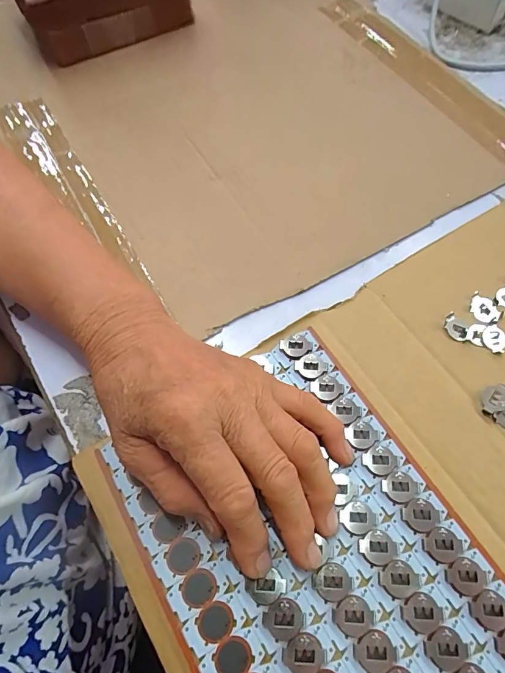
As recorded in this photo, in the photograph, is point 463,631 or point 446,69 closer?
point 463,631

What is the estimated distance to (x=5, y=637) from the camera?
0.211m

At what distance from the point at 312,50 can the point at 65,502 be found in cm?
51.5

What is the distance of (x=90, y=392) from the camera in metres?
0.272

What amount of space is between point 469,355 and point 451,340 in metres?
0.016

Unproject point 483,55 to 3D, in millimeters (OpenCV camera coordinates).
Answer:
(241, -286, 411)

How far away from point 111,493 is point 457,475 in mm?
202

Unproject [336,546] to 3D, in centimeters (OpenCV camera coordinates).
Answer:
(4.6, 11.6, 20.4)

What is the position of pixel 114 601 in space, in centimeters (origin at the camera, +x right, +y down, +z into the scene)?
(-10.2, 20.2, 29.6)

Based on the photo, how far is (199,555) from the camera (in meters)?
0.211

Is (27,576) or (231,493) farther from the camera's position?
(27,576)

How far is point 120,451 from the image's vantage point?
0.686 feet

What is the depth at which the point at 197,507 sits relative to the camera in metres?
0.201

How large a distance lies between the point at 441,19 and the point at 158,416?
1.745ft

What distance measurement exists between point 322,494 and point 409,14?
1.716 feet

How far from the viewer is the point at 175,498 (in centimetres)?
20.2

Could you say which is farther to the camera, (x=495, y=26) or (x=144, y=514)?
(x=495, y=26)

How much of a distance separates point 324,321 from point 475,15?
0.410 metres

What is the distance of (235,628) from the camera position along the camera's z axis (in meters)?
0.191

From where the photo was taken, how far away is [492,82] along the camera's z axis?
0.412 meters

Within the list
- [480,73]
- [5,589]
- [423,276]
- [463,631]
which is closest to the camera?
[463,631]

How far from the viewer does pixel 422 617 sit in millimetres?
181

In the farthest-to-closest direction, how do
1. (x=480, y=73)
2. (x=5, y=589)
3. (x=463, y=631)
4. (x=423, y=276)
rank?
1. (x=480, y=73)
2. (x=423, y=276)
3. (x=5, y=589)
4. (x=463, y=631)
